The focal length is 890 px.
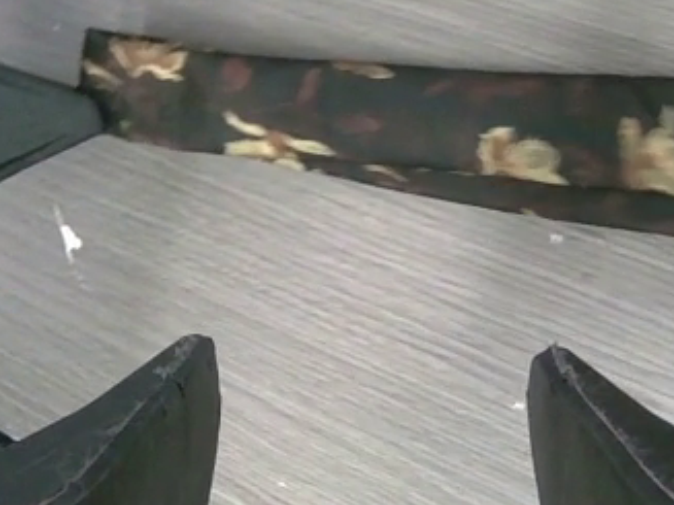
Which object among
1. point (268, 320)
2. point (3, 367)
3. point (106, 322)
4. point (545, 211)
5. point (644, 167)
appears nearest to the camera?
point (644, 167)

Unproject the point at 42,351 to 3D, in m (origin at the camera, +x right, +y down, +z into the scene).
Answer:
(-0.123, 0.042, 0.382)

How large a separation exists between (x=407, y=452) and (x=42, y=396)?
16.9 centimetres

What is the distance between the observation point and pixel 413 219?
11.55 inches

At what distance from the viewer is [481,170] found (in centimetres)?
26.7

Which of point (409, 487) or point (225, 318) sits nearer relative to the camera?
point (409, 487)

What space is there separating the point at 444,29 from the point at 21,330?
22.3cm

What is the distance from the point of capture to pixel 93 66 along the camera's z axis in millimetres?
302

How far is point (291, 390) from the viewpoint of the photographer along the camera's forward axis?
0.33 meters

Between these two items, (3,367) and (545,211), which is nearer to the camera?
(545,211)

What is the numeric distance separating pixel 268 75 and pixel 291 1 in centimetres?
3.7

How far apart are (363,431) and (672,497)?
0.782 ft

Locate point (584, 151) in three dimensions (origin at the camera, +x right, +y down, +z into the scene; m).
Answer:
(0.071, -0.029, 0.251)

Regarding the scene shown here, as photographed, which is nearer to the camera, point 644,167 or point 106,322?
point 644,167

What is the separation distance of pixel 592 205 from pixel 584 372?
141 mm

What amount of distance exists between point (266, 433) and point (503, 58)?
0.16 meters

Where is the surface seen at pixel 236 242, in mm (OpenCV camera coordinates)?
(-36, -4, 327)

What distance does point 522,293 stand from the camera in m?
0.28

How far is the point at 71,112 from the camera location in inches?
11.73

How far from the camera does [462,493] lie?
0.30 m

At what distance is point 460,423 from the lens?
296 millimetres

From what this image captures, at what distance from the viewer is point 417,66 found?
0.899ft

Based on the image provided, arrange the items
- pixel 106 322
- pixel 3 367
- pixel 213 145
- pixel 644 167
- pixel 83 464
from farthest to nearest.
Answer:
pixel 3 367
pixel 106 322
pixel 213 145
pixel 644 167
pixel 83 464
